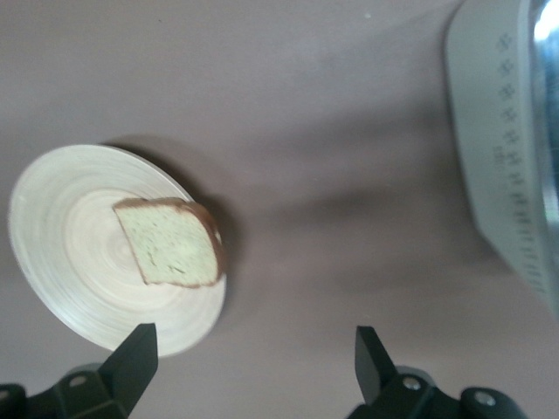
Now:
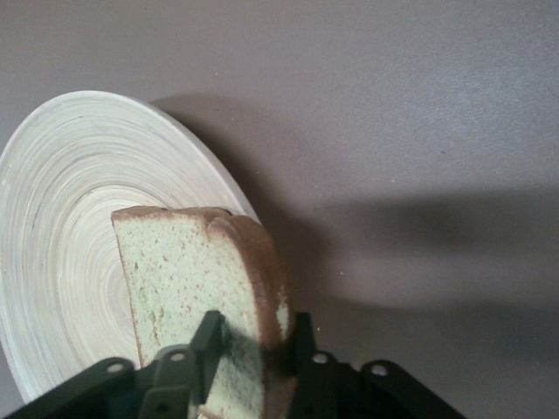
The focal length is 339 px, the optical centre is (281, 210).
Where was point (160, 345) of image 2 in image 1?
[156, 265]
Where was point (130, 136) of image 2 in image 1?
[113, 165]
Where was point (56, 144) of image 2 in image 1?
[59, 171]
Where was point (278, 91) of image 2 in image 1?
[188, 134]
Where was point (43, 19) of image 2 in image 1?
[14, 85]
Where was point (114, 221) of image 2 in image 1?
[115, 209]
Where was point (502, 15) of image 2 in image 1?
[275, 105]
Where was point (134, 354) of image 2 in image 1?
[131, 279]
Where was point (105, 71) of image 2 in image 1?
[76, 120]
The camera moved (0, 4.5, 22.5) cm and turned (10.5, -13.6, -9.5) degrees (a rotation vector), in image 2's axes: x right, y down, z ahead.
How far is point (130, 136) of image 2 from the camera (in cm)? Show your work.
Same point in image 1: (113, 165)
Lens distortion: small
Corrected for the turn = (113, 165) rotated by (-10.5, 13.6, 9.5) degrees = (209, 210)
Parallax in x = 209 - 130 = 79 px
Pixels from centre = 209 - 281 = -72 px
Depth = (focal length * move right - pixels from centre * move ahead) / parallax = (339 * 0 - (-72) * 22.5) / 79 = (0 - (-1620)) / 79 = 1620 / 79 = 20.5 cm
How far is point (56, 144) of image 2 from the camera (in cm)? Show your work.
Same point in image 1: (59, 171)
Lens distortion: small
Corrected for the turn = (59, 171) rotated by (-10.5, 13.6, 9.5) degrees = (165, 209)
Parallax in x = 165 - 56 = 109 px
Pixels from centre = 165 - 281 = -116 px
Depth = (focal length * move right - pixels from centre * move ahead) / parallax = (339 * 0 - (-116) * 22.5) / 109 = (0 - (-2610)) / 109 = 2610 / 109 = 23.9 cm
